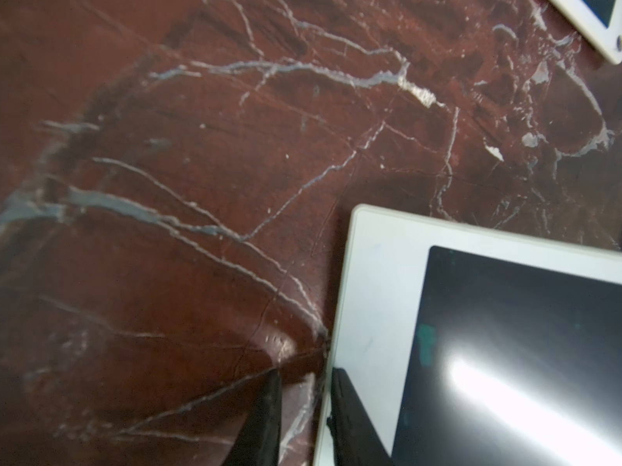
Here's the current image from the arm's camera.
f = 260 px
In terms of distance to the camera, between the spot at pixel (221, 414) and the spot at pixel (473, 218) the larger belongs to the spot at pixel (473, 218).
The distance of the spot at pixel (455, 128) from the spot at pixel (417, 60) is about 33 millimeters.
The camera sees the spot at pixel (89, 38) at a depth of 67 millimeters.
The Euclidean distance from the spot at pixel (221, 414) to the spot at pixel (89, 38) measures 113 millimeters.
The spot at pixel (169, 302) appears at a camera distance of 81 millimeters.
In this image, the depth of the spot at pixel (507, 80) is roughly 128 millimeters.
